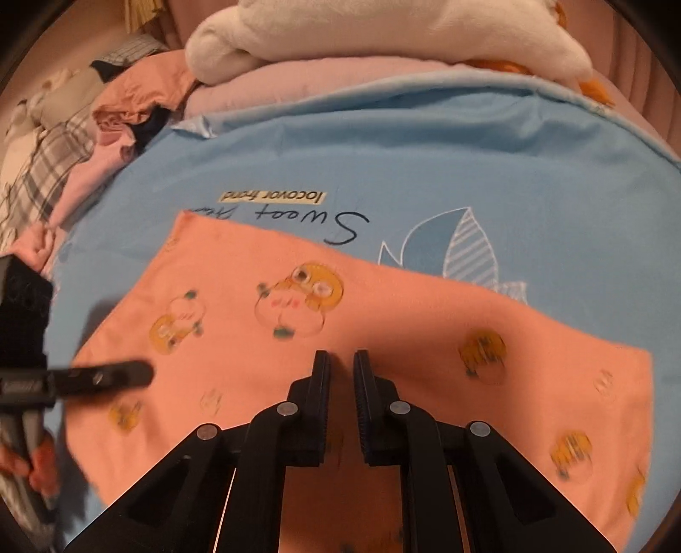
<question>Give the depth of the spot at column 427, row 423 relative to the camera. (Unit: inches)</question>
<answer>2.6 inches</answer>
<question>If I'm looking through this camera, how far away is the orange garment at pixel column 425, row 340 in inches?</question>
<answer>4.1 inches</answer>
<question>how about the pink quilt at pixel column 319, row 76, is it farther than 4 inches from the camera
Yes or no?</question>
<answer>yes</answer>
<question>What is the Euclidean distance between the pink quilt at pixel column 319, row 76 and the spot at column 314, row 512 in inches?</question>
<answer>12.8 inches</answer>
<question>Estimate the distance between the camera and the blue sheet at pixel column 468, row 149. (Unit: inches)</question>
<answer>6.2 inches</answer>
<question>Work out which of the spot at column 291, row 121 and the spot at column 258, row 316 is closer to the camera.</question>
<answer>the spot at column 258, row 316</answer>
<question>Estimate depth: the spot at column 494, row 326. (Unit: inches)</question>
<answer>3.9 inches</answer>
